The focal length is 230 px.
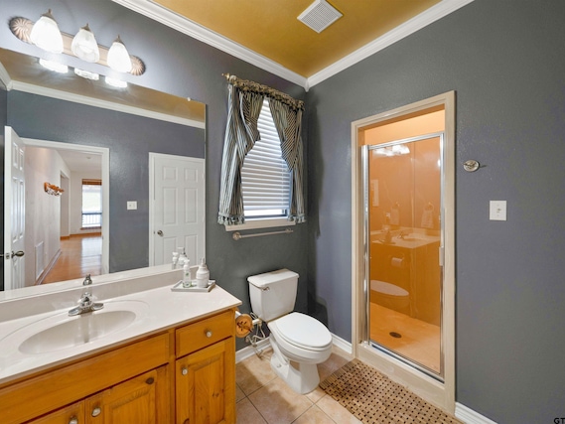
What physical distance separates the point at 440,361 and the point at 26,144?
9.73 ft

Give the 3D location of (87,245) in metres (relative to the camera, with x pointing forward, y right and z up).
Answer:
(1.28, -1.13, -0.20)

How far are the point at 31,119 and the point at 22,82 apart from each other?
18 cm

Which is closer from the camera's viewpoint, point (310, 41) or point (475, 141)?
point (475, 141)

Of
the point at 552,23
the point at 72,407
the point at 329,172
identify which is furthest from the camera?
the point at 329,172

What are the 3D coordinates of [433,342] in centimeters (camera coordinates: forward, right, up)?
(221, 137, -119)

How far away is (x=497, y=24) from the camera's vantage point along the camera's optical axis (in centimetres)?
138

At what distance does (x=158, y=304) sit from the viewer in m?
1.23

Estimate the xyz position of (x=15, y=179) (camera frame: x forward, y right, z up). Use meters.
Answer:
(1.06, -1.31, 0.16)

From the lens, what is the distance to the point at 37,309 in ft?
3.56

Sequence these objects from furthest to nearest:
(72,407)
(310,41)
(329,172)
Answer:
1. (329,172)
2. (310,41)
3. (72,407)

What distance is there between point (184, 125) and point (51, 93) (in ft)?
2.26

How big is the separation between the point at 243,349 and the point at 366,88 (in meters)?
2.40

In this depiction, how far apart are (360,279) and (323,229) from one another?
558 millimetres

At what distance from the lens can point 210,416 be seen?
1.19m

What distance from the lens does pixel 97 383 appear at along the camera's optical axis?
2.81ft

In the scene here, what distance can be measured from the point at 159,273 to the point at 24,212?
0.74 meters

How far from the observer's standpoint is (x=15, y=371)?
0.70 m

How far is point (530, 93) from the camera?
1293 mm

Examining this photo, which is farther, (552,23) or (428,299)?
(428,299)

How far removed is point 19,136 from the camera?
1.06 m

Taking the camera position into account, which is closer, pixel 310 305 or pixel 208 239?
pixel 208 239

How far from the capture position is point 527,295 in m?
1.31
